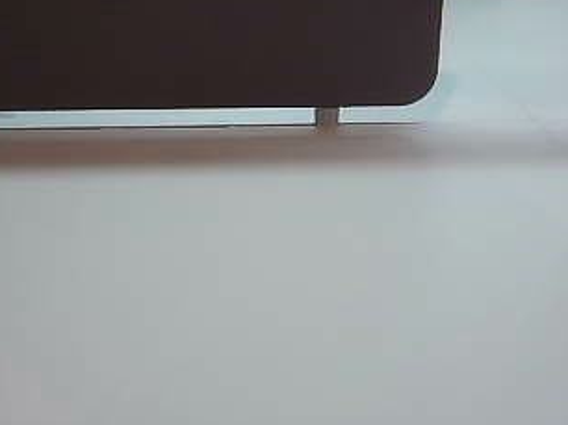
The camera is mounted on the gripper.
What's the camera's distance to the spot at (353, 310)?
19.8 in

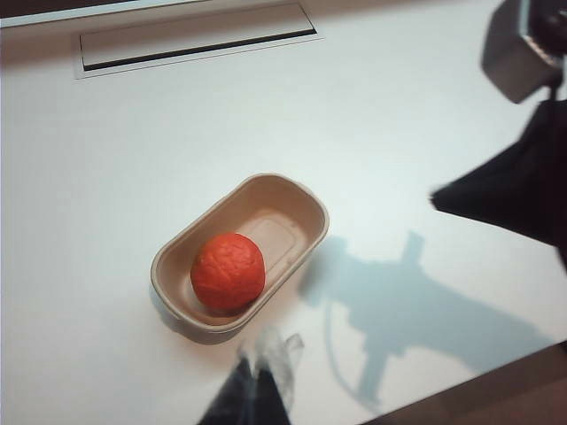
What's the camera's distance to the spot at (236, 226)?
18.2 in

